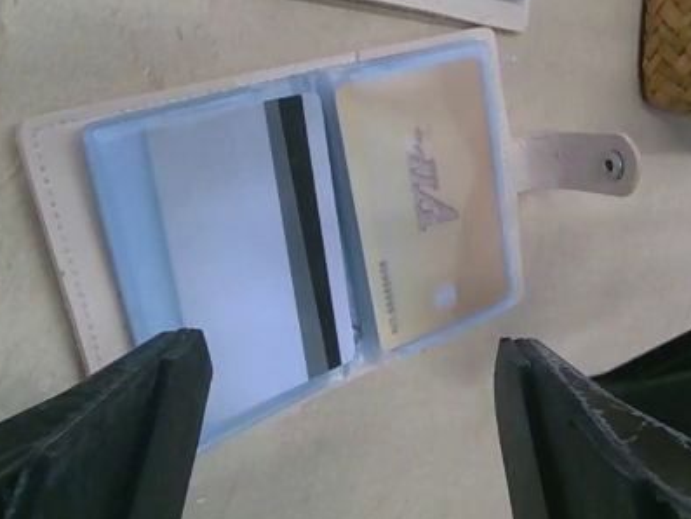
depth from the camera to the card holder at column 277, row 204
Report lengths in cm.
around 22.0 cm

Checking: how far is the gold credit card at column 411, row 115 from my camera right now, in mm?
around 234 mm

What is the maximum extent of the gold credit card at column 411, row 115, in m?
around 0.087 m

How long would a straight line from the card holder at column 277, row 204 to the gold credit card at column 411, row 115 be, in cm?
around 5.0 cm

